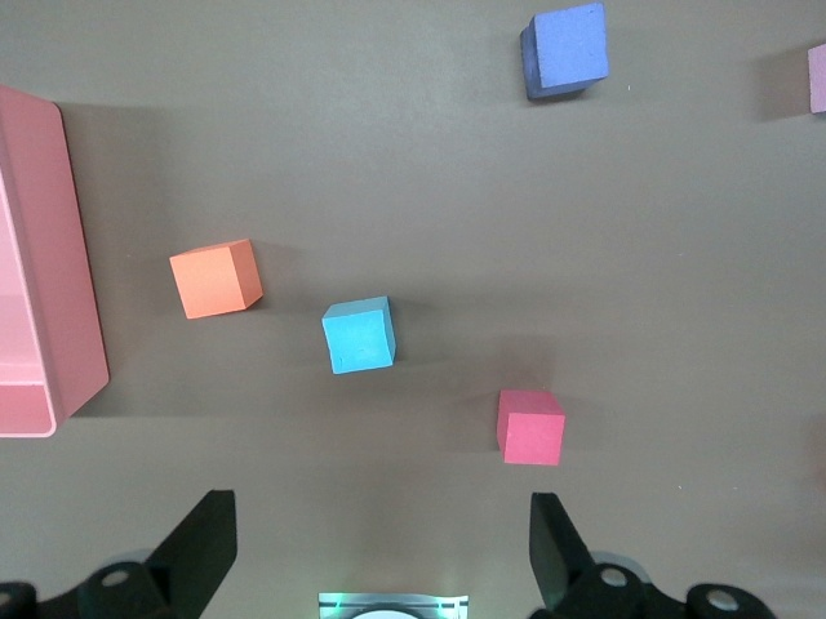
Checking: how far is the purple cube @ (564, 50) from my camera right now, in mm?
423 mm
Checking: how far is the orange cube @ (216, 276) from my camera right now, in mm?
473 mm
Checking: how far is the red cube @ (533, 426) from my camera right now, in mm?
515 mm
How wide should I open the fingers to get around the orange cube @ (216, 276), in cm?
7.7 cm
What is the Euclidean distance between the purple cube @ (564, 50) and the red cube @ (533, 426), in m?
0.352 m
